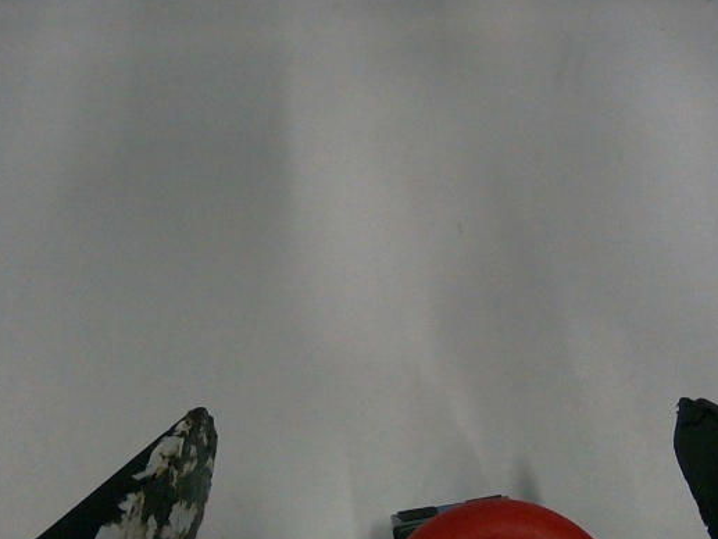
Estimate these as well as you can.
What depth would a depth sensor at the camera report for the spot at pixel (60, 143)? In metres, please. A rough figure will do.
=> 0.20 metres
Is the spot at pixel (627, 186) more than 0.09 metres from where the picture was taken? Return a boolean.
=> True
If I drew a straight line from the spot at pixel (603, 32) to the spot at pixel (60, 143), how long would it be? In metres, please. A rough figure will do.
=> 0.20 metres
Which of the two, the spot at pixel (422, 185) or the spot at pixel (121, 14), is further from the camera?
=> The spot at pixel (121, 14)
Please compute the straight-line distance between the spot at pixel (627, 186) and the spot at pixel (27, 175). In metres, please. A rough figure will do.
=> 0.20 metres
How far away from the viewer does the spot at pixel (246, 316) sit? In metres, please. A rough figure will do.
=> 0.17 metres
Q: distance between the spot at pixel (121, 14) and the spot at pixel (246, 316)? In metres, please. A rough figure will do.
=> 0.13 metres
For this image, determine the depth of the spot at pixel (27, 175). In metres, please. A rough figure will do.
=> 0.19 metres
